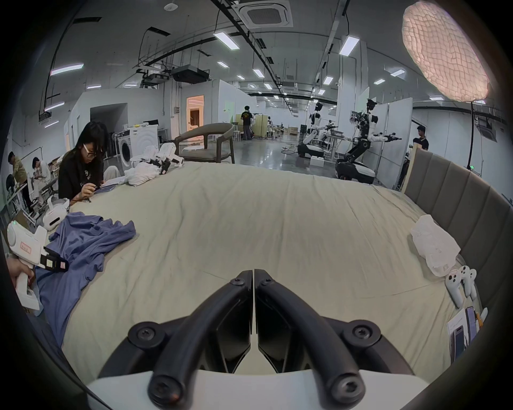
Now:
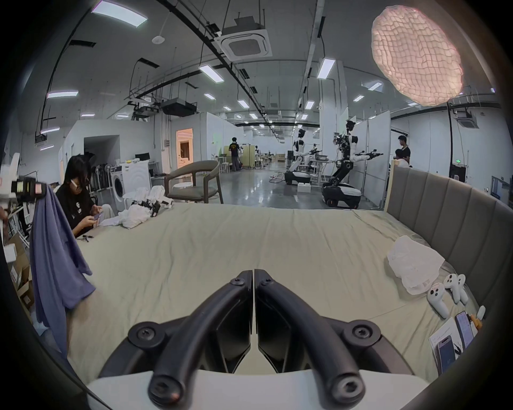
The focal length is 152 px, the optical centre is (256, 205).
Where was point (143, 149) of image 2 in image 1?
[152, 116]
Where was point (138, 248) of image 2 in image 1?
[143, 204]
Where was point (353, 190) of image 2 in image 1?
[367, 170]
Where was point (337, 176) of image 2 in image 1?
[352, 153]
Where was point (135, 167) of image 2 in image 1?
[144, 130]
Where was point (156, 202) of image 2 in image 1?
[166, 160]
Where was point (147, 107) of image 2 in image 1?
[157, 75]
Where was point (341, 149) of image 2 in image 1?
[359, 127]
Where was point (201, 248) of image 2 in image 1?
[216, 203]
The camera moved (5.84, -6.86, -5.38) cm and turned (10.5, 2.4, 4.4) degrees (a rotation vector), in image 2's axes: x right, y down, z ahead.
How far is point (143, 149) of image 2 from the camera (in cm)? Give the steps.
Match in image 1: (152, 116)
Lens distortion: too large to triangulate
Depth ≈ 564.6 cm
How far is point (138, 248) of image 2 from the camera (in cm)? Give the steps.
Match in image 1: (143, 204)
Lens distortion: too large to triangulate
Depth ≈ 49.8 cm
